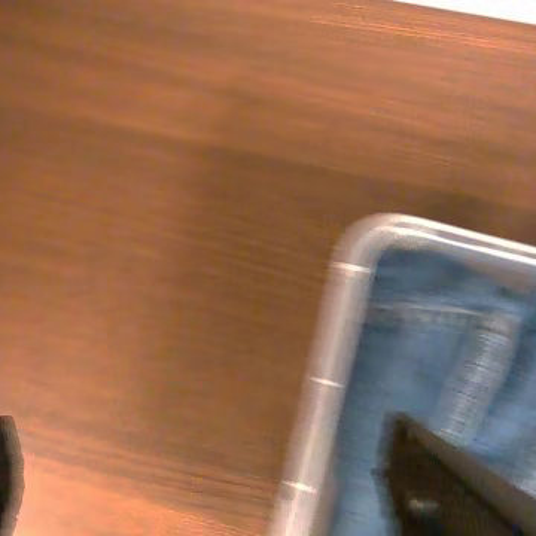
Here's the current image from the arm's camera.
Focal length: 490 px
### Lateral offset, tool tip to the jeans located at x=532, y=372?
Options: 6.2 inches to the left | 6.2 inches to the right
6.2 inches to the right

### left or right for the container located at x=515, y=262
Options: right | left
right

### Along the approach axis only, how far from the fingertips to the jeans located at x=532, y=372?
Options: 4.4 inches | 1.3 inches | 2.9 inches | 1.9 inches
4.4 inches

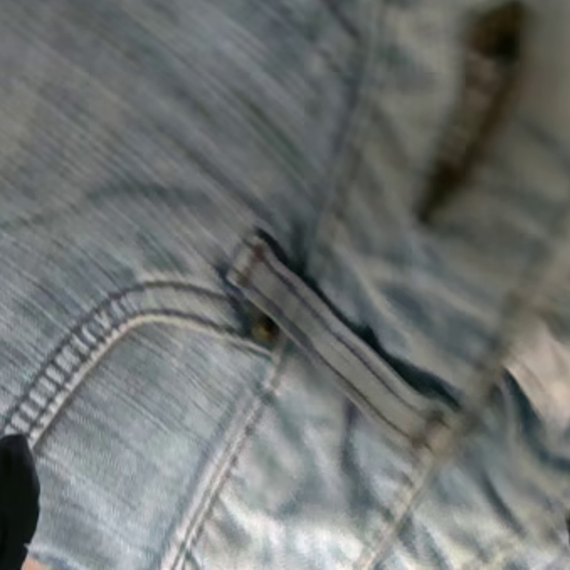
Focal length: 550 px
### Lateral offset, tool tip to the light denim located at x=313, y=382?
0.1 inches to the right

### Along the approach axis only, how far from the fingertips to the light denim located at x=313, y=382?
0.6 inches

